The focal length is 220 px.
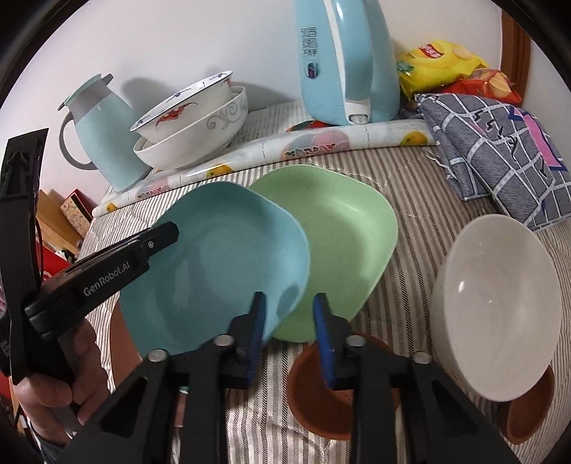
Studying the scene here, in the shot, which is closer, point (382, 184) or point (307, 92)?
point (382, 184)

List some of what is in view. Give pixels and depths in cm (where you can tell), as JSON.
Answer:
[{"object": "green plate", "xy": [343, 243], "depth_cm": 18.7}, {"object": "white bowl", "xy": [500, 303]}, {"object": "blue plate", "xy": [221, 261], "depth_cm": 15.9}, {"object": "checked cloth", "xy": [500, 150]}]

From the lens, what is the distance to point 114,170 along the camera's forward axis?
0.297m

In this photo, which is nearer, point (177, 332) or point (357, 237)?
point (177, 332)

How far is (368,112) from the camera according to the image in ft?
0.740

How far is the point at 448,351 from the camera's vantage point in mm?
82

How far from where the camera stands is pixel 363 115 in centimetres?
22.7

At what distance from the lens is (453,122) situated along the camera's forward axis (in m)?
0.152

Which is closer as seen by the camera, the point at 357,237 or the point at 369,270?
the point at 369,270

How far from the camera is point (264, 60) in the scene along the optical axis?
0.943ft

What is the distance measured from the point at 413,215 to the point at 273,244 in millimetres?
137

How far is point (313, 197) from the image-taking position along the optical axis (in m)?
0.211

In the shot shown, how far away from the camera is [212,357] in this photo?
0.068 metres

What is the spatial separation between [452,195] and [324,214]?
0.474ft

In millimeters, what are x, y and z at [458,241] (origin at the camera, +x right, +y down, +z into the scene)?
(99, -1, 102)

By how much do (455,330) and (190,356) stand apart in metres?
0.178

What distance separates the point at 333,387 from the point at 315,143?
23.4 centimetres

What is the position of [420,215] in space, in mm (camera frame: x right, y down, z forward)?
(124, -27, 182)
